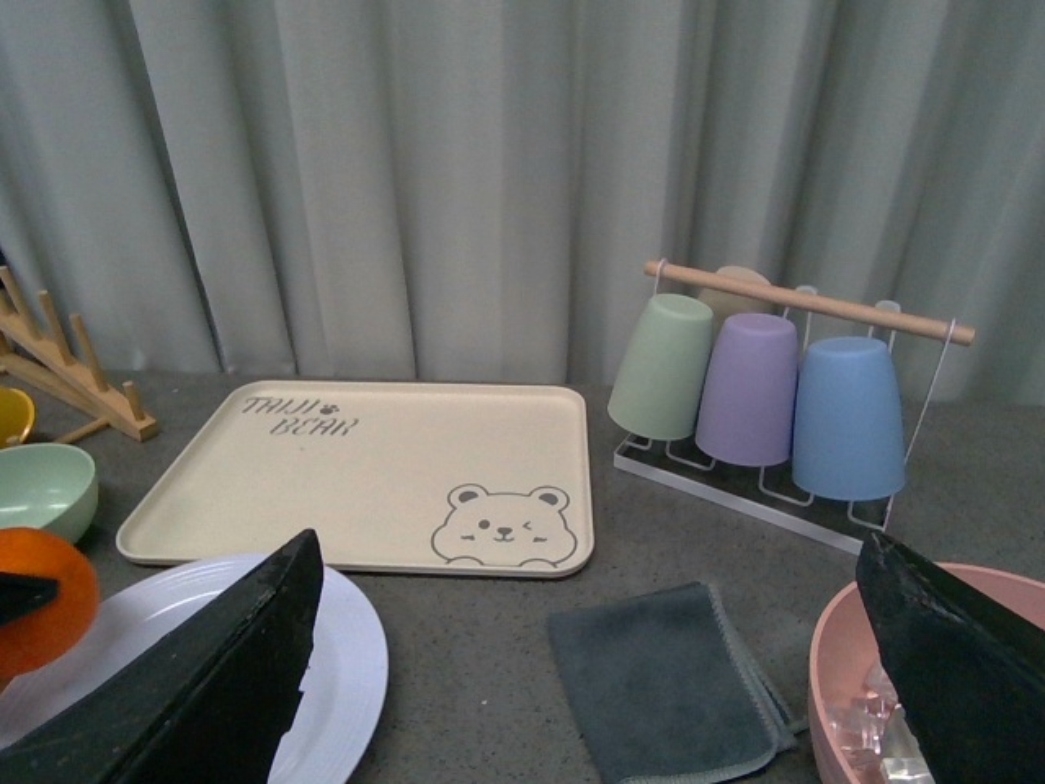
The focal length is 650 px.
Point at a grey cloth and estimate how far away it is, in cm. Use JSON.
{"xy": [673, 703], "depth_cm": 38.2}
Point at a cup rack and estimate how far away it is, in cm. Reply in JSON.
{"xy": [763, 494], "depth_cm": 55.1}
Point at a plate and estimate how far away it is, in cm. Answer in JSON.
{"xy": [346, 677], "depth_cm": 38.2}
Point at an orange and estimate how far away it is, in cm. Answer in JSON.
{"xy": [41, 636], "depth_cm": 34.6}
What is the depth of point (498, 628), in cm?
44.3
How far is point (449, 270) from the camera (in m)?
0.68
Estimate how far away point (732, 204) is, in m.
0.66
